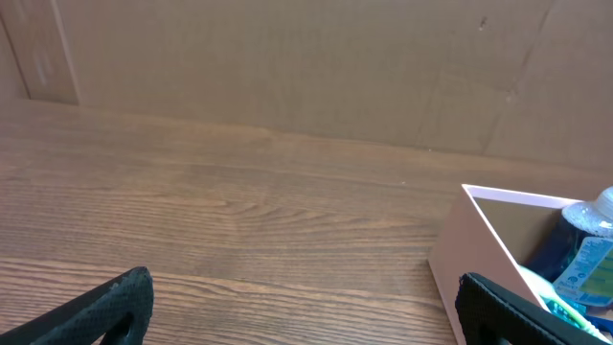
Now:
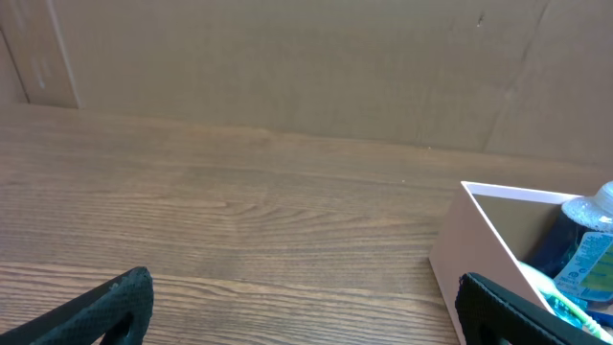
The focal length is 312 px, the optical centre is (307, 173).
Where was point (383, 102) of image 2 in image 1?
[385, 103]
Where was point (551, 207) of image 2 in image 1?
[551, 211]
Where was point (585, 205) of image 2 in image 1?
[586, 210]
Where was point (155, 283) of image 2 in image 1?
[155, 281]
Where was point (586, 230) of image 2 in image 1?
[586, 235]
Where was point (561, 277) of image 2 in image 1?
[560, 281]
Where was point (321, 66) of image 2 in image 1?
[323, 67]
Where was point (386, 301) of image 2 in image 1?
[385, 303]
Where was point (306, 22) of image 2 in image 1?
[308, 22]
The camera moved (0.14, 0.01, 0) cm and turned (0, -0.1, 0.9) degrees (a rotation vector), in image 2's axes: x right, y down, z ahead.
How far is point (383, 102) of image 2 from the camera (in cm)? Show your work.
Match in image 1: (385, 103)
Lens distortion: small
Without the rotation = (385, 103) rotated by (0, 0.1, -0.9) degrees = (384, 102)
Shift in x = 384 - 383 = 1 px, too small to triangulate
Depth by eye ≈ 57.8 cm
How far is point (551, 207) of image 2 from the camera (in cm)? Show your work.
Match in image 1: (551, 211)
Lens distortion: small
Without the rotation = (551, 211) rotated by (0, 0.1, -0.9) degrees = (552, 207)
Shift in x = 552 - 551 = 1 px, too small to triangulate
Depth by eye ≈ 30.6 cm
